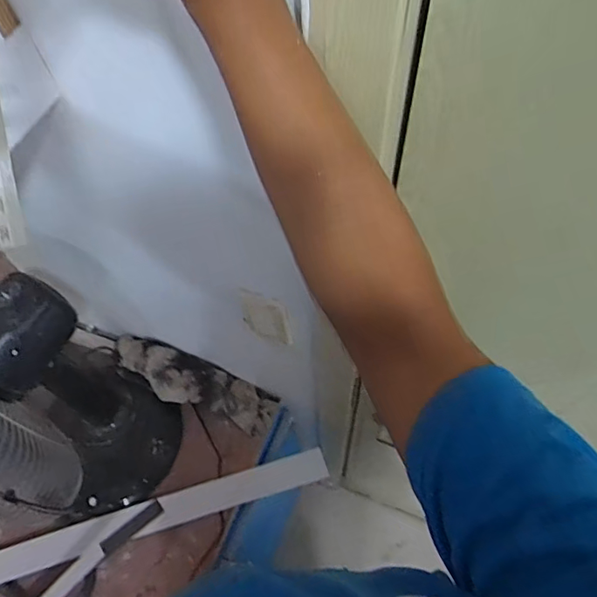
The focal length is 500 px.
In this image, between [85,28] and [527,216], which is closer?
[85,28]

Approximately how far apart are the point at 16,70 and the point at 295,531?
1.51 m

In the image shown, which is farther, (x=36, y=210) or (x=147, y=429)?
(x=147, y=429)

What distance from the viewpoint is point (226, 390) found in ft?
3.36

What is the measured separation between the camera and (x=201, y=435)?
1.02 m

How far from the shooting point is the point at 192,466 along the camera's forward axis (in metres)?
0.99

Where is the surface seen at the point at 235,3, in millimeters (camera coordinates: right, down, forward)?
(-32, -149, 253)

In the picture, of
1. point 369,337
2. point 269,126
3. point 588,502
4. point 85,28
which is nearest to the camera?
point 588,502

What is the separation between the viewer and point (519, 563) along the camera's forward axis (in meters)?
0.22

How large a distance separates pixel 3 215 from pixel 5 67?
12.64 inches

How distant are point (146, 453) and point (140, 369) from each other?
0.17 metres

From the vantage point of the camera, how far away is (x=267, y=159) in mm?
304

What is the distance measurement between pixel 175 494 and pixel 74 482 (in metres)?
0.32

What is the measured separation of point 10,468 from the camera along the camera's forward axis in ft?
2.15

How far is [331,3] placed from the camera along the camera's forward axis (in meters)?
0.29

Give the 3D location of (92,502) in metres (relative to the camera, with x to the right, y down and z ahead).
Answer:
(-0.393, 0.389, 0.957)

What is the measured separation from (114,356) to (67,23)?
2.670 feet

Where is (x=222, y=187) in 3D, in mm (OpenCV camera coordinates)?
(-78, -113, 509)

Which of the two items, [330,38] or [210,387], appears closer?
[330,38]

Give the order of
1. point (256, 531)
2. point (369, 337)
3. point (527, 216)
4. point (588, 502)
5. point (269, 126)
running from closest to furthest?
point (588, 502) < point (269, 126) < point (369, 337) < point (527, 216) < point (256, 531)

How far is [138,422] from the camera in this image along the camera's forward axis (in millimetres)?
1019

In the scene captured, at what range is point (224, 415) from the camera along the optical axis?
3.390ft

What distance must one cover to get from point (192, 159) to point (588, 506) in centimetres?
40.7
